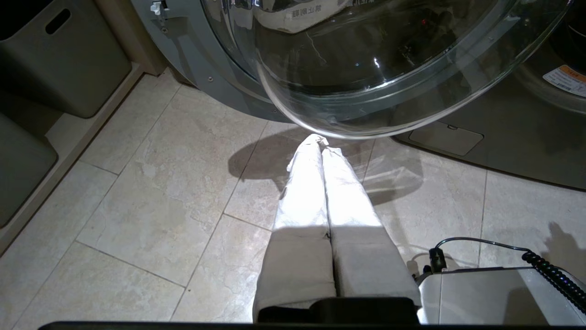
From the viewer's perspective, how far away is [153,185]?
853 millimetres

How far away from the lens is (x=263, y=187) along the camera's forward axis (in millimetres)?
852

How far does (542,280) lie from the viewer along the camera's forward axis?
1.641 ft

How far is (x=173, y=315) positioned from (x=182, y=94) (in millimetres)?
675

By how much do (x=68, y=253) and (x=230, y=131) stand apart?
54.2 centimetres

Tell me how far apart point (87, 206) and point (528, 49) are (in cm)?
100.0

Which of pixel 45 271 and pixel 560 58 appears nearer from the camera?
pixel 560 58

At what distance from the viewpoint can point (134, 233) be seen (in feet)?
2.599

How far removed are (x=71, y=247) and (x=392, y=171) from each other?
2.964 feet

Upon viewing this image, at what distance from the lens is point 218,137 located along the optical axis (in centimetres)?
92.7

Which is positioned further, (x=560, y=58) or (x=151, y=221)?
(x=151, y=221)

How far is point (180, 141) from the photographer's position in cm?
91.8

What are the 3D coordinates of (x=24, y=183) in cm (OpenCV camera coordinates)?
(-69.5, 3.7, 76.1)

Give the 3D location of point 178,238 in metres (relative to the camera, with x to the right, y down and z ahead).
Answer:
(-0.306, 0.184, 0.786)

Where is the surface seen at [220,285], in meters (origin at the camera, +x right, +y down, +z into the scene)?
(-0.182, 0.287, 0.734)

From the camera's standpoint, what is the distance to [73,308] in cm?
71.1

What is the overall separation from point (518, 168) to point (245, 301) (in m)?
0.816

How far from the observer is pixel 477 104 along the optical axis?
0.677 metres

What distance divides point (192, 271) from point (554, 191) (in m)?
1.022

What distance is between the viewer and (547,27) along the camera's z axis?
12.01 inches

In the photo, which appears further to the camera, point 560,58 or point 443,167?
point 443,167
